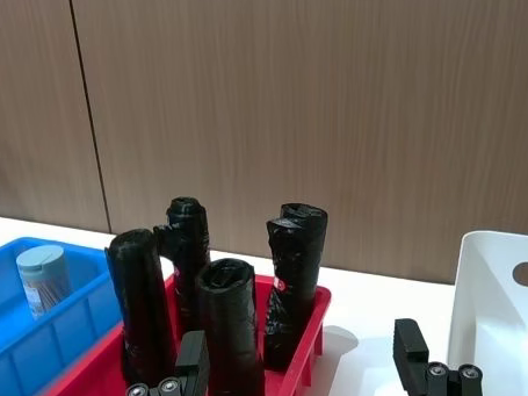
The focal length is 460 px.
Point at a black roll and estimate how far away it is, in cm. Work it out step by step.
Pixel: (149, 352)
Edges: (122, 311), (166, 305)
Span in pixels = √((166 - 122)² + (311 - 305)²) = 44 px
Real span ≈ 3.6 cm
Depth = focal length · real span / span in pixels = 460 · 3.6 / 44 = 37.6 cm
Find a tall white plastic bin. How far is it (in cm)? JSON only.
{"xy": [522, 333], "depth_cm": 50.5}
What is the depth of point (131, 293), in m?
0.374
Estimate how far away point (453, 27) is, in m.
0.504
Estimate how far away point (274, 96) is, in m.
0.598
